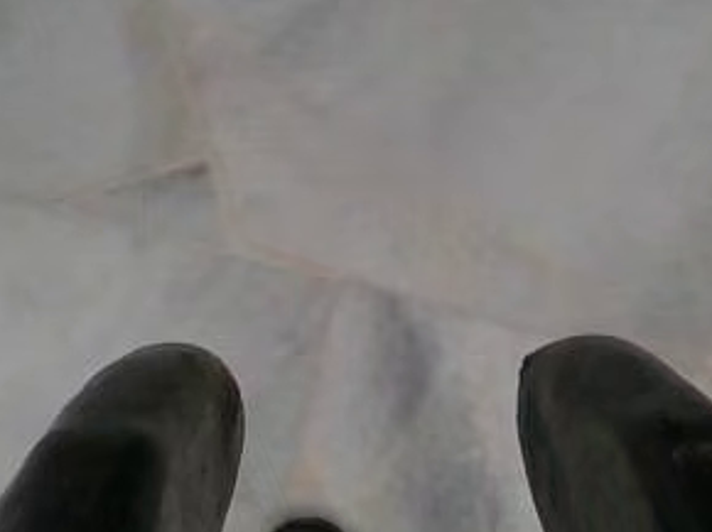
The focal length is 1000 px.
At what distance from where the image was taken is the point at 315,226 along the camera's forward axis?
67.3 cm

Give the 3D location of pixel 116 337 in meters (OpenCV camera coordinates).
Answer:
(-0.164, 0.049, 0.670)

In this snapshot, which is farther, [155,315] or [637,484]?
[155,315]

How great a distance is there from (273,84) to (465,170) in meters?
0.143

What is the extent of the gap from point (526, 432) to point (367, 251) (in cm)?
57.1

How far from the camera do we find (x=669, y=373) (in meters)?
0.086

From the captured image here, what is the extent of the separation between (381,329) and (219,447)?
1.887ft

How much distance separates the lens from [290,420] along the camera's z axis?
0.663m

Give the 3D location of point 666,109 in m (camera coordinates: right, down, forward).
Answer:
(0.209, -0.105, 0.675)

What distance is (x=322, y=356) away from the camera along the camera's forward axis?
0.666 meters

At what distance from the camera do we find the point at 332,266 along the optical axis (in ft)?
2.201

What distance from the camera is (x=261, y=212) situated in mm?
675

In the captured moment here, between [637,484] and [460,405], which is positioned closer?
[637,484]

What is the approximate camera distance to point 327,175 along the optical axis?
2.217 ft

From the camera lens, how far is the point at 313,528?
0.651 m

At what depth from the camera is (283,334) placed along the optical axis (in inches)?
26.29

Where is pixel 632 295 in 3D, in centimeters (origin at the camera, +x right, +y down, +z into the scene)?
(18.4, 2.1, 66.4)

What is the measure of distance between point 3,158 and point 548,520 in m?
0.651

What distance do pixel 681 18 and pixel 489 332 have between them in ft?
0.820
